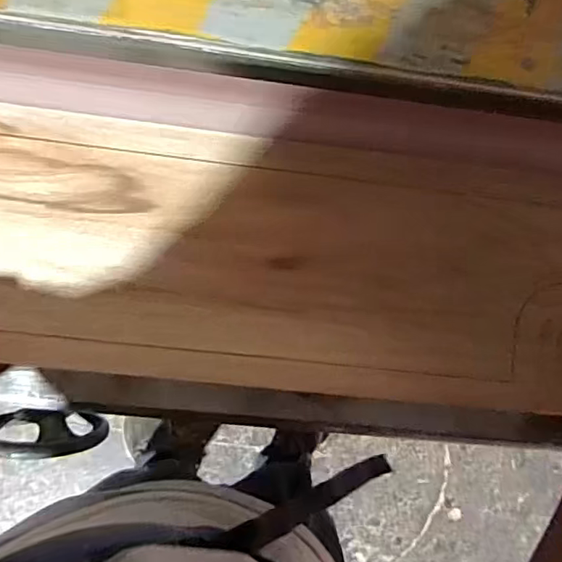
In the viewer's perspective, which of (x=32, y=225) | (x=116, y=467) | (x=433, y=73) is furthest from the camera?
(x=116, y=467)

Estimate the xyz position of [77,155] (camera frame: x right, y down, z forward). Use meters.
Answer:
(-0.173, -0.106, 0.463)

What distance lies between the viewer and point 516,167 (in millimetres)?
466

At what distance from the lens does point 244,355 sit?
46.3cm

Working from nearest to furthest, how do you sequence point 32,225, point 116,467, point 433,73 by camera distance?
1. point 433,73
2. point 32,225
3. point 116,467

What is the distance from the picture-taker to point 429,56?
1.053 ft

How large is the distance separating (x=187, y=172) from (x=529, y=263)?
0.317 m

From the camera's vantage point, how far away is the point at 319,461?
122.3 centimetres

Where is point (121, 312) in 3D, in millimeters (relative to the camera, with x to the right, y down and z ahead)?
(-134, 27, 454)

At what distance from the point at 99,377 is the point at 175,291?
10.3 cm

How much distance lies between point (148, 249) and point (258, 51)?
207 mm

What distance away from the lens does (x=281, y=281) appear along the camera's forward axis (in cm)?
46.9

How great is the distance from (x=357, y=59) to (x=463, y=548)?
1.229 m

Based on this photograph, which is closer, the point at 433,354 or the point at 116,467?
the point at 433,354

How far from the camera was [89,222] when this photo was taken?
463mm

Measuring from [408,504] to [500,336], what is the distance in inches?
35.36

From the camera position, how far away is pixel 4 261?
456mm

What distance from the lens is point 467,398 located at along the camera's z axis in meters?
0.484

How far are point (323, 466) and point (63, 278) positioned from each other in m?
0.922

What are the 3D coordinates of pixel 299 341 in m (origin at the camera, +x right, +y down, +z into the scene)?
(0.017, 0.055, 0.475)

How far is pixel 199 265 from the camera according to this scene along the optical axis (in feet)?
1.510

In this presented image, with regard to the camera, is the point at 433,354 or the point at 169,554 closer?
the point at 169,554

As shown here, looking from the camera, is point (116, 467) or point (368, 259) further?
point (116, 467)
